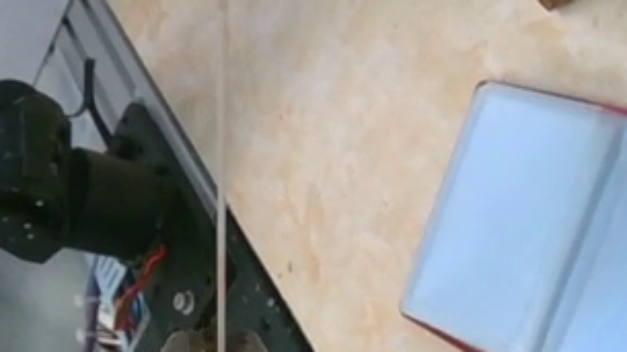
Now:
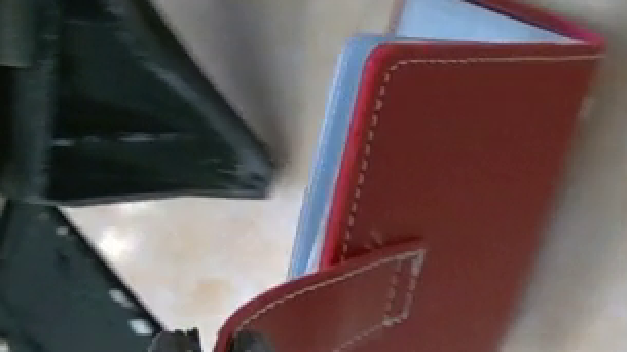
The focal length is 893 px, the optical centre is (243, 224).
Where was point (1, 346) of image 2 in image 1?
out of view
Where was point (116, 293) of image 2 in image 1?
out of view
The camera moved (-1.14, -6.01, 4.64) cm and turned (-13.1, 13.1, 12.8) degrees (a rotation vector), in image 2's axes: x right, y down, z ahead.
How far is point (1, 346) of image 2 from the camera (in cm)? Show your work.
Match in image 1: out of view, so can't triangulate
Depth by eye ≈ 43.8 cm
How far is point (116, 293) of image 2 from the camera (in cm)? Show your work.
Match in image 1: out of view, so can't triangulate
Depth by eye ≈ 38.6 cm
